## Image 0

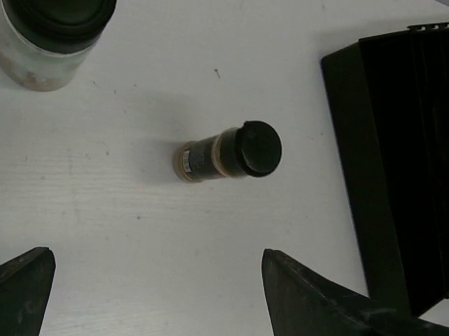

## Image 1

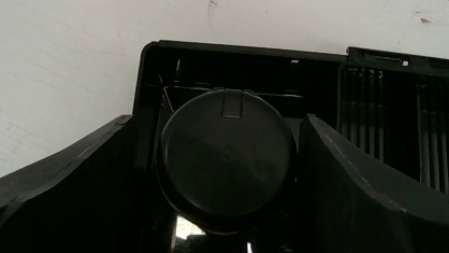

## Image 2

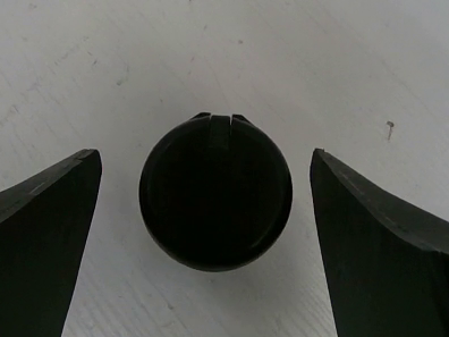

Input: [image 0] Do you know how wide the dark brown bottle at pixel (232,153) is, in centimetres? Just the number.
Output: 3.5
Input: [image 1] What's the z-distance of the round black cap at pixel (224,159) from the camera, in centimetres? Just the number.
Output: 12.0
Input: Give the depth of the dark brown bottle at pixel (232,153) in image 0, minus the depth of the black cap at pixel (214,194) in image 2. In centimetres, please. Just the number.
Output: 15.8
